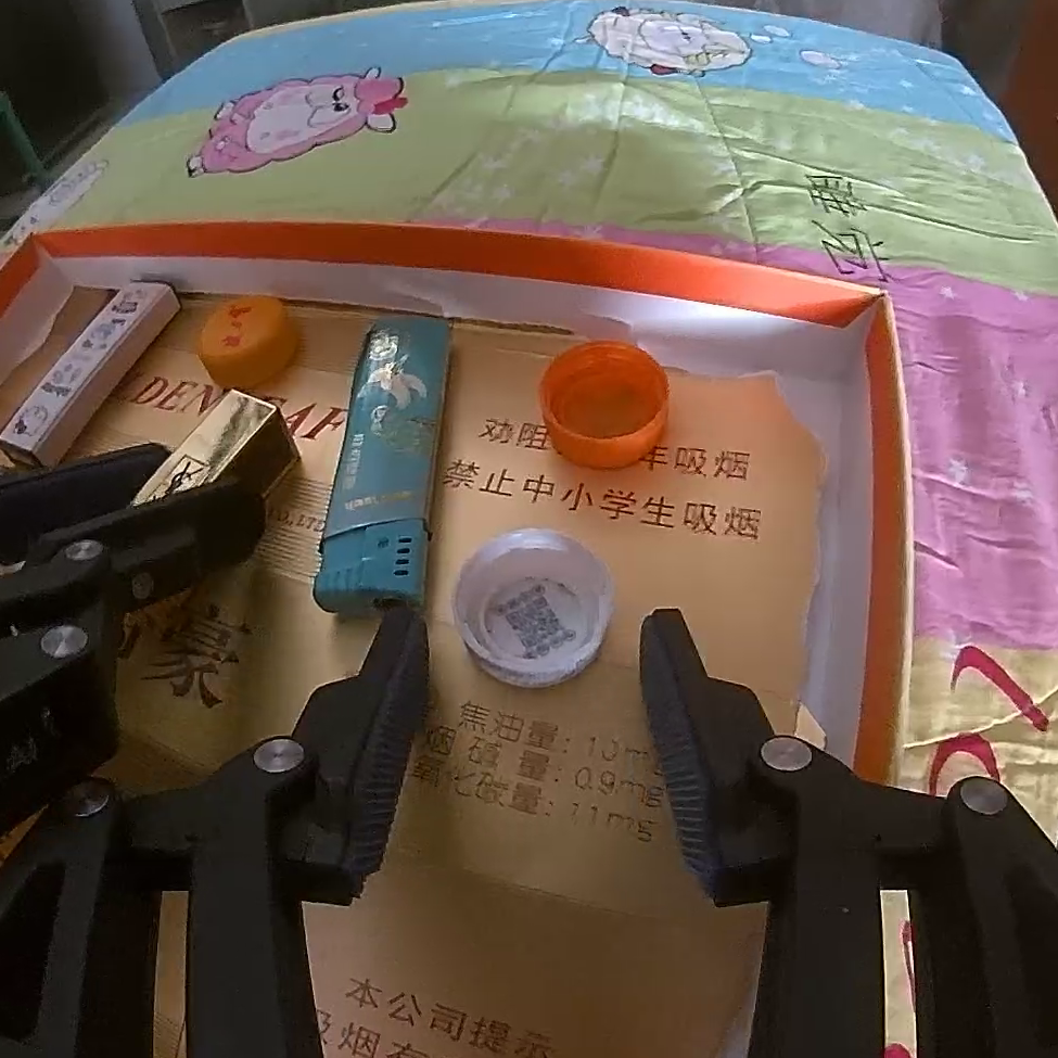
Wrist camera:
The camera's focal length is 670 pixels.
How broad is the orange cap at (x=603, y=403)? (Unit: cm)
2.9
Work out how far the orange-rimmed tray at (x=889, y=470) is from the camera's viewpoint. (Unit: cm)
11.9
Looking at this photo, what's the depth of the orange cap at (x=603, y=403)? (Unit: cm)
15.7
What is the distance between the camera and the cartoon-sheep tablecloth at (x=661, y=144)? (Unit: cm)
24.0
